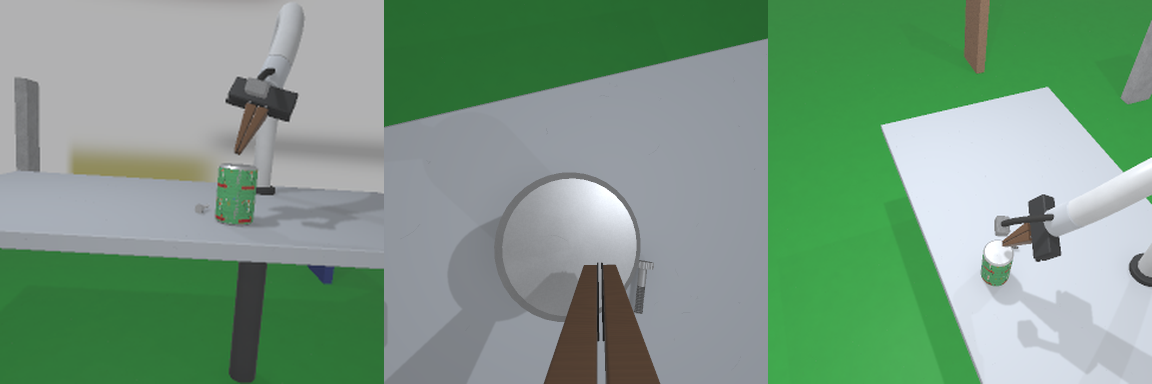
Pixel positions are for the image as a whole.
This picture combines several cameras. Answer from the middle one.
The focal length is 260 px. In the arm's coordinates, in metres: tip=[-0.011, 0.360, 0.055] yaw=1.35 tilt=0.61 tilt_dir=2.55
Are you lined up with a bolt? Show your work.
Bolt: pixel (641, 284)
Going straight down, the gripper lands at: (588, 266)
Offset right in the image: about 0.069 m
Offset up in the image: about -0.034 m
Image right, in the arm's axes = (cos(yaw), sin(yaw)) = (cos(1.35), sin(1.35)) = (0.219, 0.976)
Image up, in the arm's axes = (-sin(yaw), cos(yaw)) = (-0.976, 0.219)
Move = offset right * image right + offset up * image up = 0.069 * (0.219, 0.976) + (-0.034) * (-0.976, 0.219) = (0.048, 0.060) m
New position = tip + move = (-0.011, 0.360) + (0.048, 0.060) = (0.037, 0.420) m
Length of the move = sqrt(0.048^2 + 0.060^2) = 0.077 m
Lined up (within 0.02 m)? 0.077 >= 0.02, so no
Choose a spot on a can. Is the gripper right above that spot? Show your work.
Can: pixel (563, 240)
Going straight down, the gripper lands at: (588, 266)
Offset right in the image: about -0.012 m
Offset up in the image: about 0.013 m
Image right, in the arm's axes = (cos(yaw), sin(yaw)) = (cos(1.35), sin(1.35)) = (0.219, 0.976)
Image up, in the arm's axes = (-sin(yaw), cos(yaw)) = (-0.976, 0.219)
Move = offset right * image right + offset up * image up = -0.012 * (0.219, 0.976) + 0.013 * (-0.976, 0.219) = (-0.015, -0.009) m
New position = tip + move = (-0.011, 0.360) + (-0.015, -0.009) = (-0.026, 0.351) m
Length of the move = sqrt((-0.015)^2 + (-0.009)^2) = 0.017 m
Lined up (within 0.02 m)? 0.017 < 0.02, so yes
